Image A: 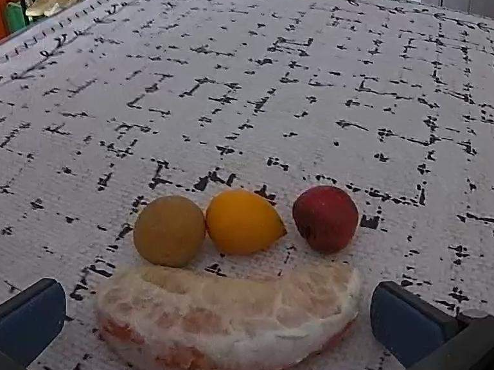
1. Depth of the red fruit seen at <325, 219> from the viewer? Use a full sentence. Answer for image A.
Looking through the camera, the red fruit seen at <325, 219> is about 165 millimeters away.
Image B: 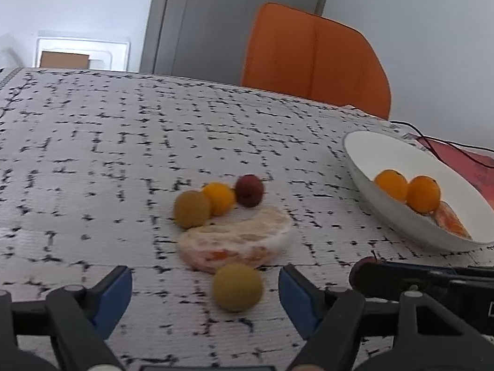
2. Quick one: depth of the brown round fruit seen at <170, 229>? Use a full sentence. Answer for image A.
The z-distance from the camera to the brown round fruit seen at <170, 229> is 165 millimeters.
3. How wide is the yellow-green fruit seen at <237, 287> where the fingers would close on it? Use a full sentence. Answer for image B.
The span of the yellow-green fruit seen at <237, 287> from edge to edge is 28 millimeters.
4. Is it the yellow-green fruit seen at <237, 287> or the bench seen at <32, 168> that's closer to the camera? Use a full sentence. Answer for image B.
Out of the yellow-green fruit seen at <237, 287> and the bench seen at <32, 168>, closest to the camera is the yellow-green fruit.
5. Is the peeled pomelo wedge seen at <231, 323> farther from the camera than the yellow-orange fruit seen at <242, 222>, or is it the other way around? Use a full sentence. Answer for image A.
Comparing the yellow-orange fruit seen at <242, 222> and the peeled pomelo wedge seen at <231, 323>, the more distant object is the yellow-orange fruit.
